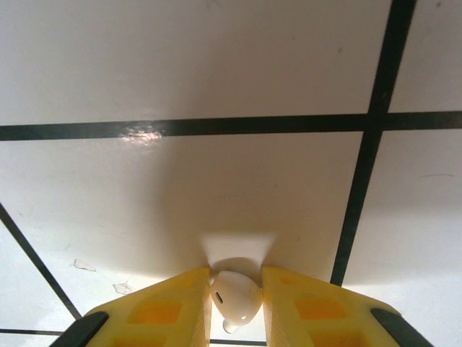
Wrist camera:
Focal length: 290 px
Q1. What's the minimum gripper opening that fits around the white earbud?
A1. approximately 1.5 centimetres

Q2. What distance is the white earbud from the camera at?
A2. approximately 8.6 centimetres

